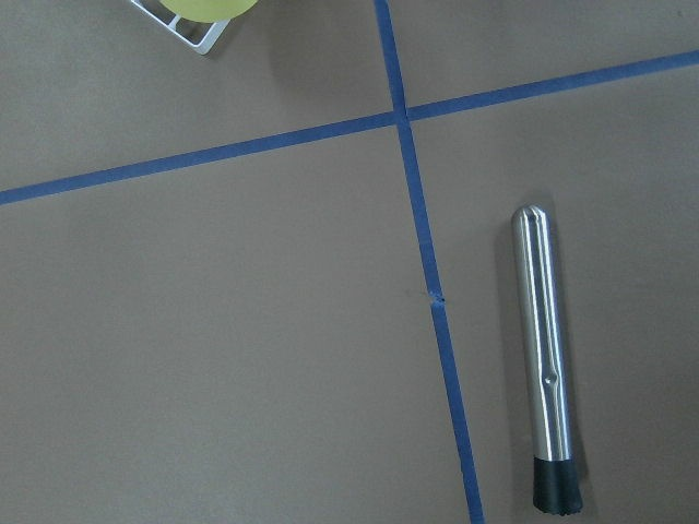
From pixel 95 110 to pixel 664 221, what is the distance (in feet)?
1.393

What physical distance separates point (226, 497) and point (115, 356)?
136 millimetres

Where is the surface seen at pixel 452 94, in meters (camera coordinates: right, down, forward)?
(0.074, -0.123, 0.367)

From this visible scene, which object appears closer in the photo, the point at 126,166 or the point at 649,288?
the point at 649,288

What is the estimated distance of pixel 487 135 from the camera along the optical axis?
0.365 metres

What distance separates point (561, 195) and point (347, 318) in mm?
177

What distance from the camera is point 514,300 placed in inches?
14.39

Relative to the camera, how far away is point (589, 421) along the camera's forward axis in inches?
14.32

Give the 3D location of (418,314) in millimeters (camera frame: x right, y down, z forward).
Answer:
(50, 36, 371)

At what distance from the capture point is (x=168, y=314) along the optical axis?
383 mm

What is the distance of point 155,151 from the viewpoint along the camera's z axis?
15.04 inches

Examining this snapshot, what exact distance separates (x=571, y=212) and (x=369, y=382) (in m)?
0.190

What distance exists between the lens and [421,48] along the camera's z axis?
0.367 metres

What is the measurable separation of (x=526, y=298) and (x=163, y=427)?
11.19 inches

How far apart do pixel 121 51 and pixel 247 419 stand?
0.293 m

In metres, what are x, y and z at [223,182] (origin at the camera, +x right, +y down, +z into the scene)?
(-0.095, -0.061, 0.379)

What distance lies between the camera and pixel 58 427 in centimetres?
39.1

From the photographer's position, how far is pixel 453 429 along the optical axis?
37.0 centimetres

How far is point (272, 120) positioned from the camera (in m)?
0.375
